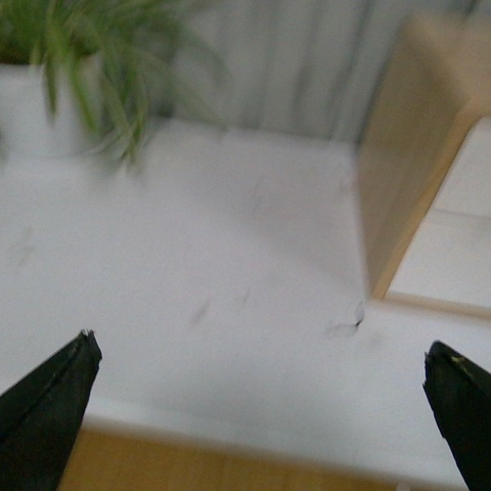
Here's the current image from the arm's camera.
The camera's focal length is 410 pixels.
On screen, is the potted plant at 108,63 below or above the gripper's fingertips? above
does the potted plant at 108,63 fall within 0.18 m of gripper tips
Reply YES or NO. NO
